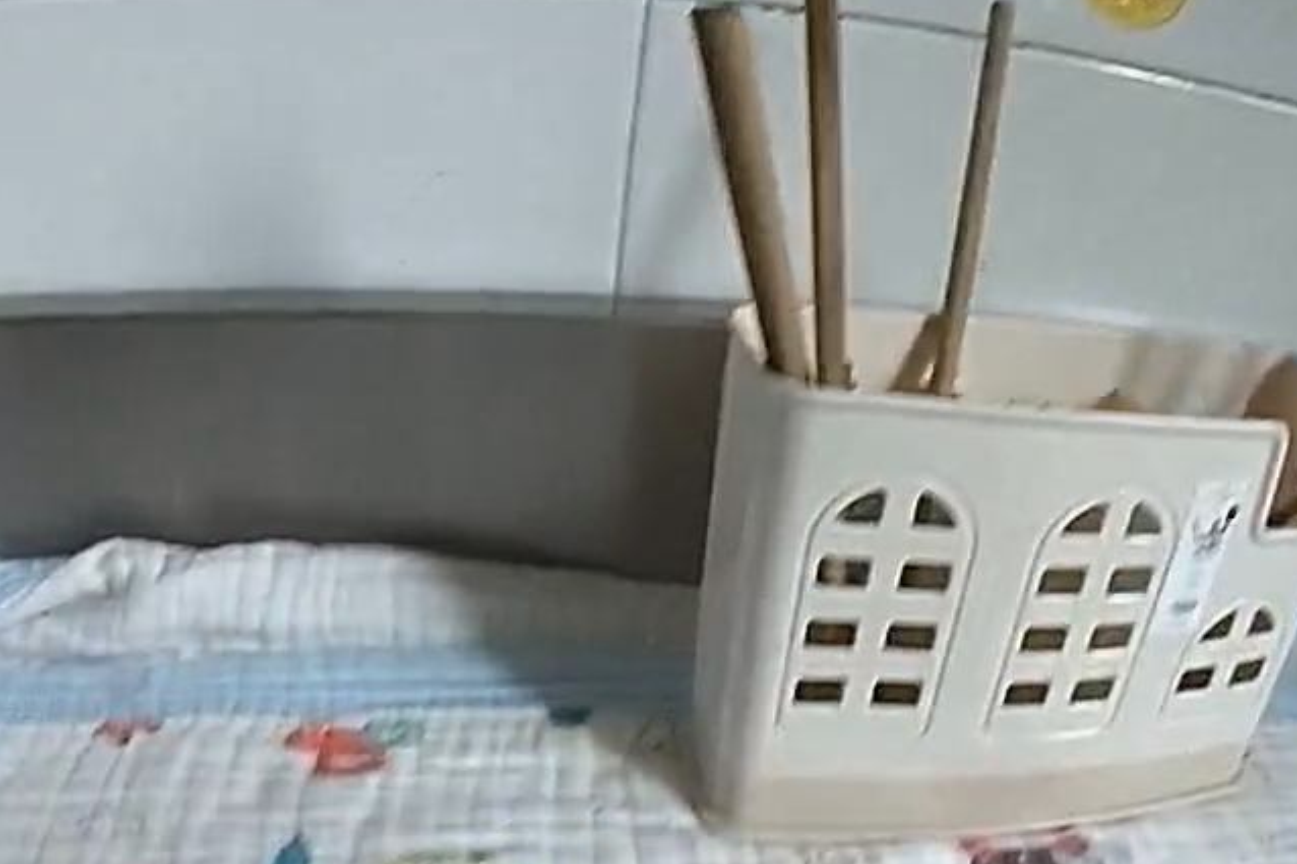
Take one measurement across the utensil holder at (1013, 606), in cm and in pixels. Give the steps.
True span ≈ 15.5 cm
Edges: (1006, 830), (1027, 323)
Span in pixels = √((1027 − 1006)² + (830 − 323)²) = 507 px
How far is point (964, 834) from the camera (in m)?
0.379
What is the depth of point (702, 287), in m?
0.437
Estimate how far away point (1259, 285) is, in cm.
49.4
